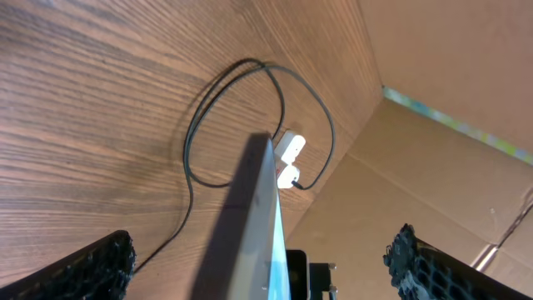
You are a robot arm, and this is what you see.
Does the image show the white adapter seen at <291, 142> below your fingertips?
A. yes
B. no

B.

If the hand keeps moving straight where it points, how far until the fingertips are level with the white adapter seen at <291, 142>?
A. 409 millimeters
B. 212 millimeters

A.

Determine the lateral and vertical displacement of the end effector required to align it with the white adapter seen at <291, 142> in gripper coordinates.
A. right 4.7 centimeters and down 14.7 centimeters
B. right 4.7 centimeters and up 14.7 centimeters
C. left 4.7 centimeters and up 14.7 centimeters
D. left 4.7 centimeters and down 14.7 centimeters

A.

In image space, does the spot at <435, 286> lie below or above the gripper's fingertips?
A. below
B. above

A.

